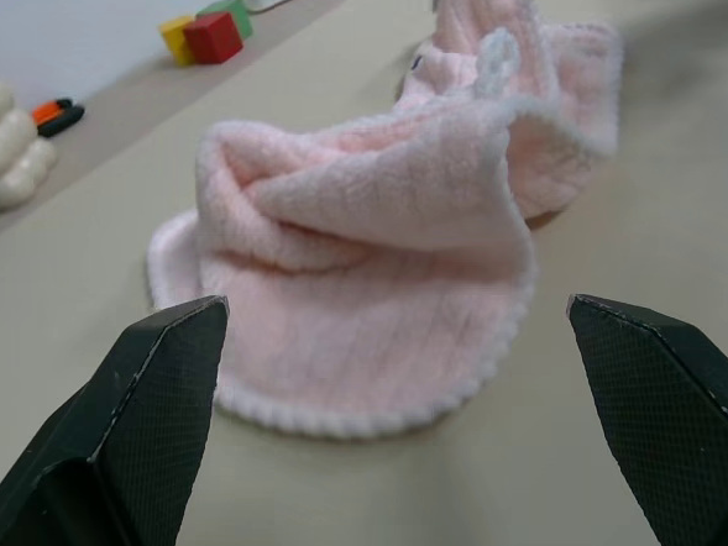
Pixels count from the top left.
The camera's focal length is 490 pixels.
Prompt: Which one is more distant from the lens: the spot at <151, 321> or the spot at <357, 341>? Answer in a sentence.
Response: From the camera's viewpoint, the farther of the spot at <151, 321> and the spot at <357, 341> is the spot at <357, 341>.

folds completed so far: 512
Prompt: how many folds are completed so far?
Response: 512 folds

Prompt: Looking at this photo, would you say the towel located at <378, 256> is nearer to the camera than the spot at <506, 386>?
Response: Nope

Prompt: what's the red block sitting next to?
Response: It's next to a yellow block and a green block.

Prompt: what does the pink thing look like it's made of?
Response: It looks like soft, fluffy fabric.

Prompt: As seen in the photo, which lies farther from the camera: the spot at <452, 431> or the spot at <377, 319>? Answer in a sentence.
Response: Between the spot at <452, 431> and the spot at <377, 319>, the greater distance from the camera belongs to the spot at <377, 319>.

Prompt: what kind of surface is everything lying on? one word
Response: Table

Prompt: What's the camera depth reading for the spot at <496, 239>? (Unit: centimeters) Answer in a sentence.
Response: The spot at <496, 239> appears at a camera distance of 17 centimeters.

